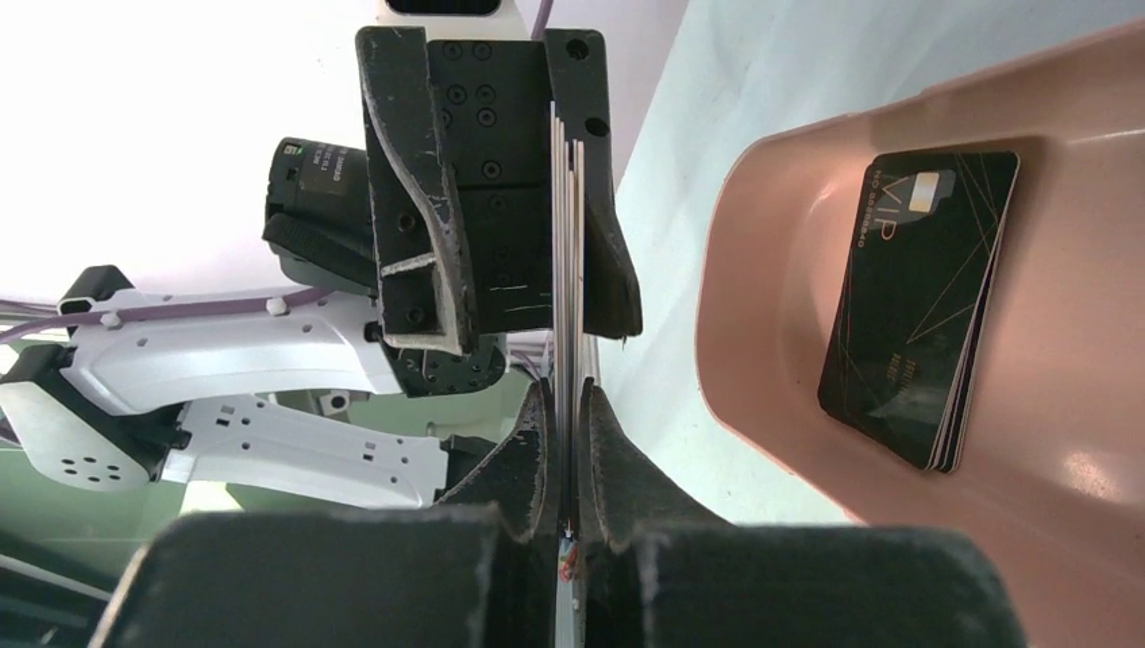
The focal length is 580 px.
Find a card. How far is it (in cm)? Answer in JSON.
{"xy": [895, 384], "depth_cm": 17.1}
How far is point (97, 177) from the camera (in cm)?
58.1
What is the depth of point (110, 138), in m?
0.543
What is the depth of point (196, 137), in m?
0.550
